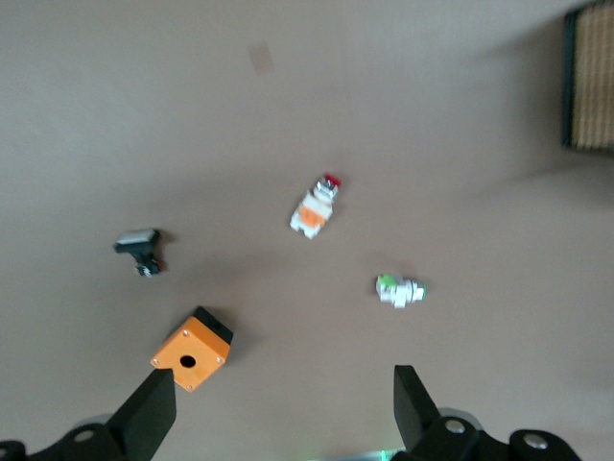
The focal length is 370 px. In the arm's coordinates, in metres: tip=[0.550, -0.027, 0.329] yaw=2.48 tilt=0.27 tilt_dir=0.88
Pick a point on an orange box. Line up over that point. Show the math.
Orange box: at (197, 350)
Spot straight below the gripper: (303, 189)
Gap right in the picture ≈ -0.146 m
Gap up in the picture ≈ -0.200 m
Picture right, in the arm's axes = (cos(yaw), sin(yaw)) = (cos(2.48), sin(2.48)) = (-0.789, 0.614)
Picture up, in the arm's axes = (-sin(yaw), cos(yaw)) = (-0.614, -0.789)
Move = gap right · picture right + gap up · picture up = -0.146 · (-0.789, 0.614) + (-0.200) · (-0.614, -0.789) = (0.238, 0.068) m
Target = tip + move = (0.550, -0.027) + (0.238, 0.068) = (0.788, 0.041) m
Length of the move = √(0.238² + 0.068²) = 0.248 m
Lined up to begin with (within 0.02 m)? 0.248 ≥ 0.02, so no
